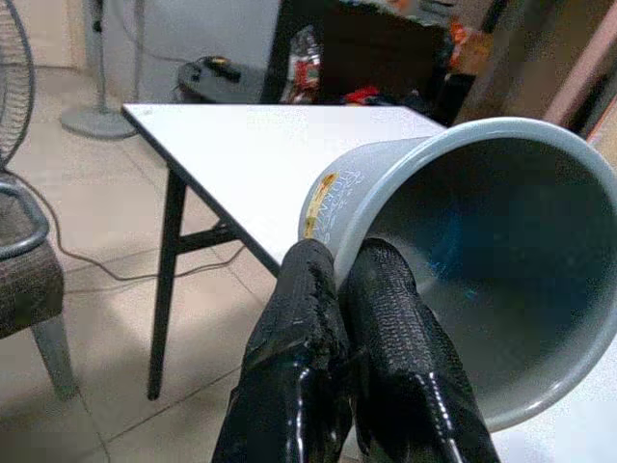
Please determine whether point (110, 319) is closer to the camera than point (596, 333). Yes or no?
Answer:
No.
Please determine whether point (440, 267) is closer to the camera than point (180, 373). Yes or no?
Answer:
Yes.
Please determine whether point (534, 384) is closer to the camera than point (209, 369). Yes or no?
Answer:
Yes.
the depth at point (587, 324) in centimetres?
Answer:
Roughly 9.0 cm from the viewpoint.
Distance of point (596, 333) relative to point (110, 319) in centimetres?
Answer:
Somewhere around 105.1 cm.
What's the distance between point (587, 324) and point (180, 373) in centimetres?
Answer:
They're about 93.4 cm apart.
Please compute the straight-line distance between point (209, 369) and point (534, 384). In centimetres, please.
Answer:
They're about 92.5 cm apart.
